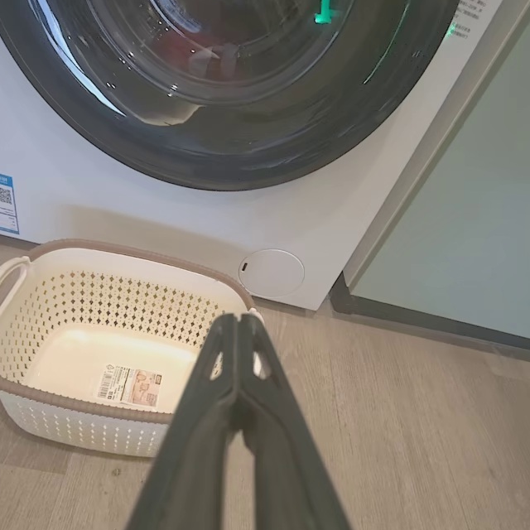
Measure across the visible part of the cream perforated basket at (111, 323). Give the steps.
Actual size ≈ 25.1 cm
Edges: (81, 446), (130, 248)
Size in pixels = sqrt((130 - 81)^2 + (446 - 248)^2) = 204 px
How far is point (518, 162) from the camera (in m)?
0.541
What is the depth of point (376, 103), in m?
0.455
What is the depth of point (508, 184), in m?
0.564
